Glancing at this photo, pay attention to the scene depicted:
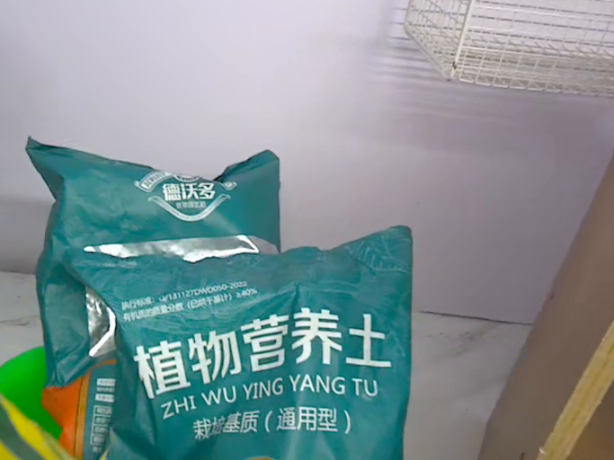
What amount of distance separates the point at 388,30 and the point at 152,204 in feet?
1.016

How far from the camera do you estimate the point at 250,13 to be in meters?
0.601

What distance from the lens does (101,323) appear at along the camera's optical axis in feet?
1.352

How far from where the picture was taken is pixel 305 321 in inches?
14.24

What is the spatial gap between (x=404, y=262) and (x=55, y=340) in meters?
0.253

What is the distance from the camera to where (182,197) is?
1.477ft

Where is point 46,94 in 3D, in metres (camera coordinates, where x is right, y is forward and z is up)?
(-0.282, 0.621, 0.135)

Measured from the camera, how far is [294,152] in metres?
0.676

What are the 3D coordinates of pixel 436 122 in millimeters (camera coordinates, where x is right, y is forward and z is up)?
(129, 670, 103)

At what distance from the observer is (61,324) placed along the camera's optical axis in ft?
1.375

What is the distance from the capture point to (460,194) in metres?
0.712

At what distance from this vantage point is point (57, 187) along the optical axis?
437mm

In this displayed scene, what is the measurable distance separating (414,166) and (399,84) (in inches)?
3.52

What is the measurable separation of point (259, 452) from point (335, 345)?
7.3 cm

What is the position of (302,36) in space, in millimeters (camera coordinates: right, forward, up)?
(-10, 617, 178)

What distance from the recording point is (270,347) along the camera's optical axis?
0.359 m
